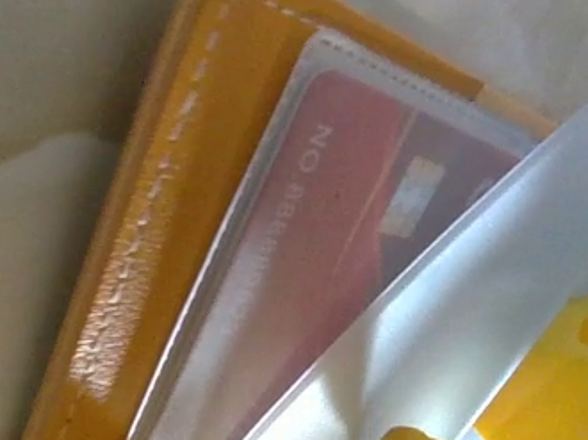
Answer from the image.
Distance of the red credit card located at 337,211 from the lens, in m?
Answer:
~0.093 m
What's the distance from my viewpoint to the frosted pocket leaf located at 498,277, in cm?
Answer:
~13.0 cm
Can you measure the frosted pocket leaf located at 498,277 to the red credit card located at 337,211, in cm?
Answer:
~5.0 cm
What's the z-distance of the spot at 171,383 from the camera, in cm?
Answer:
~8.4 cm
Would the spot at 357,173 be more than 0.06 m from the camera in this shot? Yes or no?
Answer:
yes
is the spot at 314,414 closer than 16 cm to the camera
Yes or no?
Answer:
yes
